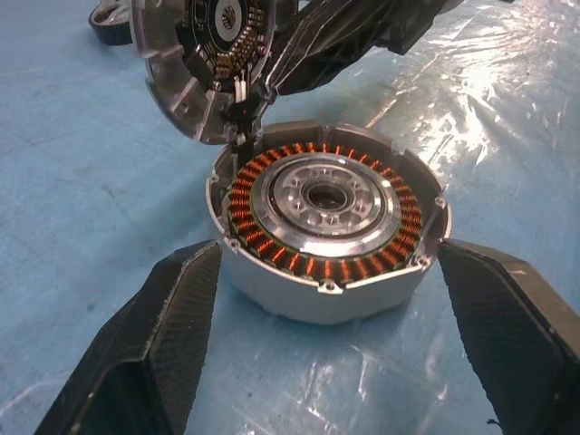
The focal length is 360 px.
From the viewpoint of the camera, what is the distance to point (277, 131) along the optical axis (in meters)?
0.176

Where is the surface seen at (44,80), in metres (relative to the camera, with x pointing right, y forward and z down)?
(-0.190, 0.270, -0.109)

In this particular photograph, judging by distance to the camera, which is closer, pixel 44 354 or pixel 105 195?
pixel 44 354

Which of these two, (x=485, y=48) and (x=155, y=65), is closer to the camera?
(x=155, y=65)

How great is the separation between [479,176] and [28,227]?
0.250 m

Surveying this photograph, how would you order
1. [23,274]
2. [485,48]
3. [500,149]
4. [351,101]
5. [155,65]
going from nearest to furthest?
[155,65]
[23,274]
[500,149]
[351,101]
[485,48]

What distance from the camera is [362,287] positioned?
4.76 inches

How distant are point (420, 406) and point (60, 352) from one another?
135 millimetres

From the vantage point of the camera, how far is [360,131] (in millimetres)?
180

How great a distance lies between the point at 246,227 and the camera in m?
0.140

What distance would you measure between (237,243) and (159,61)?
7.1cm

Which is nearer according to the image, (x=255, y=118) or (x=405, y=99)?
(x=255, y=118)

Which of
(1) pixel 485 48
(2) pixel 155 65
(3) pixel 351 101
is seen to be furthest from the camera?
(1) pixel 485 48

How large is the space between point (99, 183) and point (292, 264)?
131 mm

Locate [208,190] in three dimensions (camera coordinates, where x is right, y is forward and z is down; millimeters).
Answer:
(-33, 144, -12)

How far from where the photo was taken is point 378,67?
306 mm

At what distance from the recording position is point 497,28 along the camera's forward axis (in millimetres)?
382

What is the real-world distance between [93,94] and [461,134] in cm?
26.6

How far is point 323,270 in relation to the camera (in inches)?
5.13

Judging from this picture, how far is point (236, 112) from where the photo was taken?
15.6 centimetres

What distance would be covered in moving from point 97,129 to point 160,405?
21.8 cm

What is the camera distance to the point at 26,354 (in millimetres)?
133

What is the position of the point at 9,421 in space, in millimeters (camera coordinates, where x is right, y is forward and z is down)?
(-95, 118, 68)
